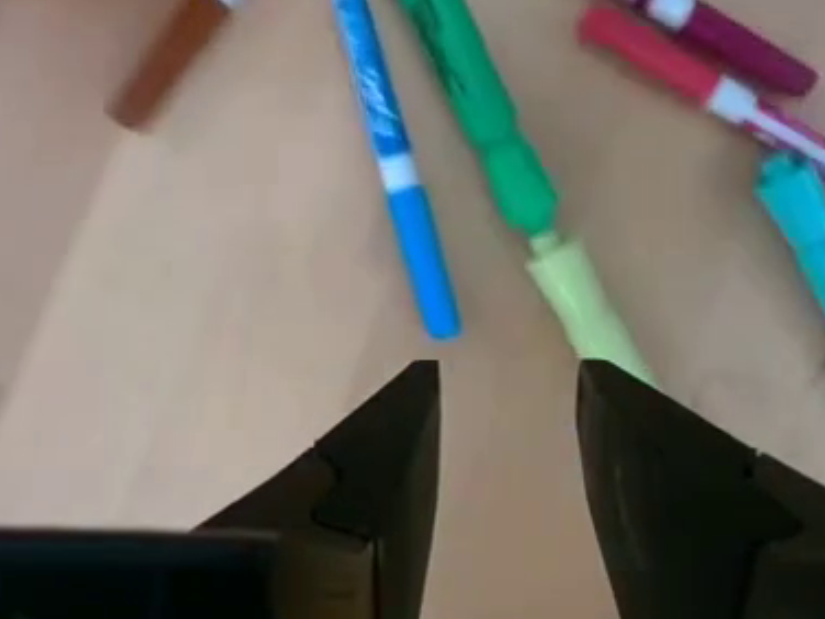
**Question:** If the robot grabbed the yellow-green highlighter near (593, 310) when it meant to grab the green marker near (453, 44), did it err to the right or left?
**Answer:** right

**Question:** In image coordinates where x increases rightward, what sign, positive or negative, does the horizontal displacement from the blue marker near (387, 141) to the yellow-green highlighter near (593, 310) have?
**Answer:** positive

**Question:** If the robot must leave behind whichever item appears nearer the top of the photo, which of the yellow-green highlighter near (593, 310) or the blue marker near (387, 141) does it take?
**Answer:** the yellow-green highlighter

